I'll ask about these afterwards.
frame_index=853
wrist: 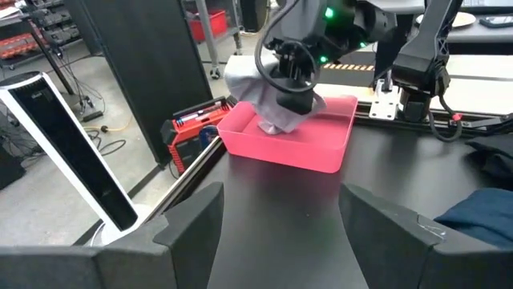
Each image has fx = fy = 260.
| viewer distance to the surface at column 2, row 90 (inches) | 35 |
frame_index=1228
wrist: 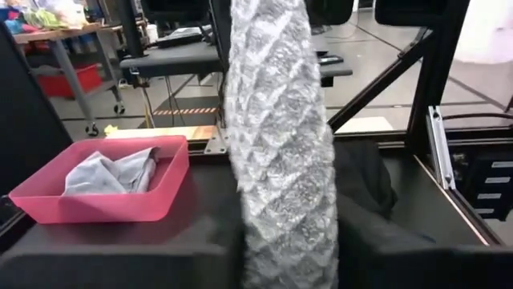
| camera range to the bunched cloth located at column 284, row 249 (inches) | 3 |
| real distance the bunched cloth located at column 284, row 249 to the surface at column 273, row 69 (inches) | 2 |
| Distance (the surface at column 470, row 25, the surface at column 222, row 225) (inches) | 176 |
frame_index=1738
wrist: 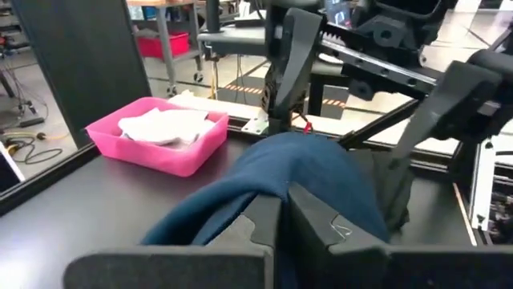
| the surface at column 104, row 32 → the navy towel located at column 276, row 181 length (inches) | 72 |
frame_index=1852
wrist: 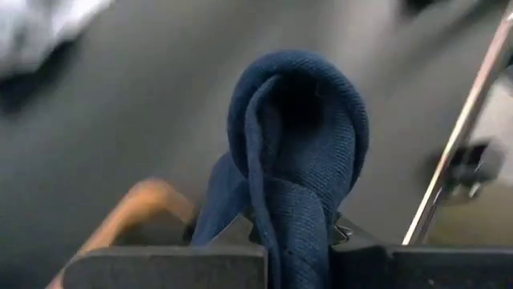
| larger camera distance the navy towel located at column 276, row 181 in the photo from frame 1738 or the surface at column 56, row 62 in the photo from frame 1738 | surface at column 56, row 62 in the photo from frame 1738 |
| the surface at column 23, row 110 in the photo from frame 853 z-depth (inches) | 37 |
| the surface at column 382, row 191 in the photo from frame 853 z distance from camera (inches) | 17 |
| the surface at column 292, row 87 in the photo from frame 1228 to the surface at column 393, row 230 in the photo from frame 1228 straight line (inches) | 2 |
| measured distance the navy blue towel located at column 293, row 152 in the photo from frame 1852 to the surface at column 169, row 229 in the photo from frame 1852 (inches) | 7 |
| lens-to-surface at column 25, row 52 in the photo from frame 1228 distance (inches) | 102 |
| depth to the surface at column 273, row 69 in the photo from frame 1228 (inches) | 3 |
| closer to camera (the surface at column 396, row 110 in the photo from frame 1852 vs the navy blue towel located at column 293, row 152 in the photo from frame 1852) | navy blue towel located at column 293, row 152 in the photo from frame 1852 |
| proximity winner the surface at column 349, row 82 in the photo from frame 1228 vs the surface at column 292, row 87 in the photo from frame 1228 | surface at column 292, row 87 in the photo from frame 1228 |
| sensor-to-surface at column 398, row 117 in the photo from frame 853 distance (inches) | 22 |
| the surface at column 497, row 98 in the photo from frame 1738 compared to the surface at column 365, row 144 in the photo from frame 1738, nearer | surface at column 497, row 98 in the photo from frame 1738 |
